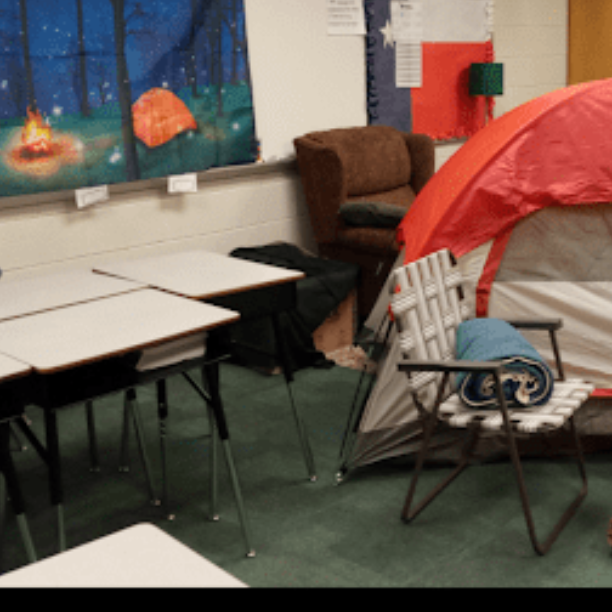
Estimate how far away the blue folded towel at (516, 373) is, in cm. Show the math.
Edge pixels: (456, 378), (554, 378)
Actual size: about 30.9 cm
Apparent size = 554 - 456 = 98 px
Focal length: about 950 px
Distance = focal length * actual size / apparent size = 950 * 30.9 / 98 = 299.5 cm
